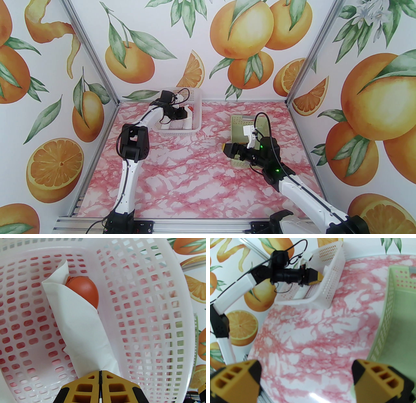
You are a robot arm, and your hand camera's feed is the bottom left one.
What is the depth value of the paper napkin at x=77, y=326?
9.7 cm.

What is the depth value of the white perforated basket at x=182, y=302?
8.2 cm.

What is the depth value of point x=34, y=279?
9.7 cm.

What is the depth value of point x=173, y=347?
9.6 cm.

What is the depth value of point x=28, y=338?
9.0 cm.

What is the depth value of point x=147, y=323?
11.4 cm.

